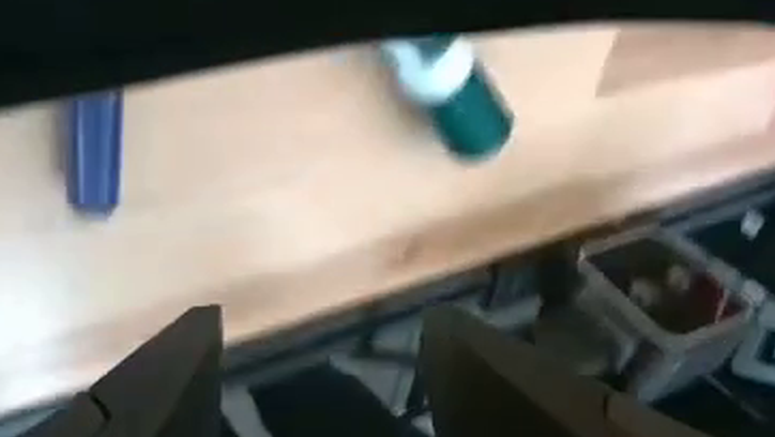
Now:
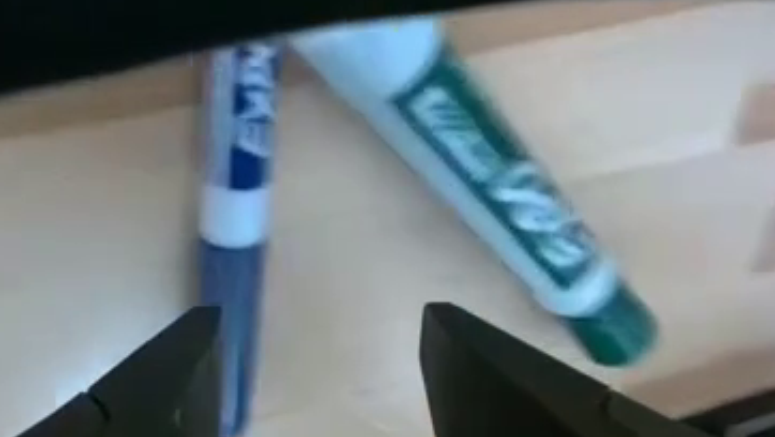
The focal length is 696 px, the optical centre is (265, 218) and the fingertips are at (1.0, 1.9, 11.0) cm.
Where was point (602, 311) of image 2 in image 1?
[461, 93]
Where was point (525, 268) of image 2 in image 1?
[399, 46]
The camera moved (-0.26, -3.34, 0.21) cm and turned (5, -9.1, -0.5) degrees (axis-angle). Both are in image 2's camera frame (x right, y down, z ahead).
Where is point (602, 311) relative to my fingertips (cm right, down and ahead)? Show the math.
Match in image 1: (461, 93)
Lens distortion: small
With the camera's turn undone = (461, 93) rotated by (-5, 9.1, 0.5) degrees = (585, 152)
Disparity in y = 152 - 311 = -159 px
Pixels from centre = 152 - 218 = -66 px
Depth = (focal length · move down - pixels from centre · move ahead) / disparity = (696 · (-3.34) - (-66) · 0.21) / (-159) = (-2324.64 - (-13.86)) / (-159) = -2310.78 / (-159) = 14.5 cm
Right of the camera = (x - centre x) · depth / focal length = (602 - 265) · 14.5 / 696 = 7.0 cm
Down from the camera = (y - centre y) · depth / focal length = (311 - 218) · 14.5 / 696 = 1.9 cm
From the fingertips = (right, down, depth) - fingertips = (7.0, 1.9, 14.5) - (1.0, 1.9, 11.0) = (6.0, 0.0, 3.5) cm
Between the fingers? no
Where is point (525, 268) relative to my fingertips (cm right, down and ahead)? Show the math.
Match in image 1: (399, 46)
Lens distortion: small
With the camera's turn undone = (399, 46) rotated by (-5, 9.1, 0.5) degrees = (516, 105)
Disparity in y = 105 - 268 = -163 px
Pixels from centre = 105 - 218 = -113 px
Depth = (focal length · move down - pixels from centre · move ahead) / disparity = (696 · (-3.34) - (-113) · 0.21) / (-163) = (-2324.64 - (-23.73)) / (-163) = -2300.91 / (-163) = 14.1 cm
Right of the camera = (x - centre x) · depth / focal length = (525 - 265) · 14.1 / 696 = 5.3 cm
Down from the camera = (y - centre y) · depth / focal length = (268 - 218) · 14.1 / 696 = 1.0 cm
From the fingertips = (right, down, depth) - fingertips = (5.3, 1.0, 14.1) - (1.0, 1.9, 11.0) = (4.3, -0.9, 3.1) cm
Between the fingers? no
